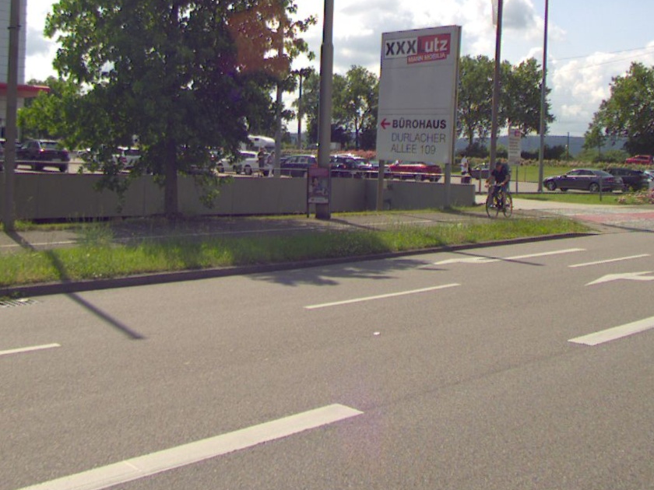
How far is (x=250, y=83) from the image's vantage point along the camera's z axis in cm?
1553

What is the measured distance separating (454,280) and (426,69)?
49.5 ft

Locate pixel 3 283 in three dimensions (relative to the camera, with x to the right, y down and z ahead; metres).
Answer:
(-3.94, 0.46, 9.18)

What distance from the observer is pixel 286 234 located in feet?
46.5

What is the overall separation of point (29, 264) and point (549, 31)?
37.0 metres

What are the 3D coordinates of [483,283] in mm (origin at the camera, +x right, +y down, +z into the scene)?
(2108, 488, 10900)

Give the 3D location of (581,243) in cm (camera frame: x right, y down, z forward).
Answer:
(521, -5, 1664)

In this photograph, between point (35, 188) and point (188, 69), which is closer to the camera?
point (188, 69)

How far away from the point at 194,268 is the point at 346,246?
3475mm

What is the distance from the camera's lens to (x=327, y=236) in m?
14.0

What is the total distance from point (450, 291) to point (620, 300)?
195 centimetres

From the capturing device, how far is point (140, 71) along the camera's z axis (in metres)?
16.3

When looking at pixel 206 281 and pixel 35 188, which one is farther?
pixel 35 188

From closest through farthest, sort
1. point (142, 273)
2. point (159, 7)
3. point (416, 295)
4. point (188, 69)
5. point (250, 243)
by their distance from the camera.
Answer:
point (416, 295), point (142, 273), point (250, 243), point (159, 7), point (188, 69)

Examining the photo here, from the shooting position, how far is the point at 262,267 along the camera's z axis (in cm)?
1203

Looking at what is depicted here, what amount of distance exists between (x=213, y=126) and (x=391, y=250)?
23.6 ft

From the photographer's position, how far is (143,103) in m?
15.3

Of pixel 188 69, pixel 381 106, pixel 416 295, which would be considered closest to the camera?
pixel 416 295

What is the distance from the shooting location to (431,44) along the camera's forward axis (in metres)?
24.7

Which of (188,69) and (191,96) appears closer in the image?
(191,96)

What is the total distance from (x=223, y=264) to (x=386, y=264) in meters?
2.78

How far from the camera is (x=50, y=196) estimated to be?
70.8 ft

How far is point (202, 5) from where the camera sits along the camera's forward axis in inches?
647
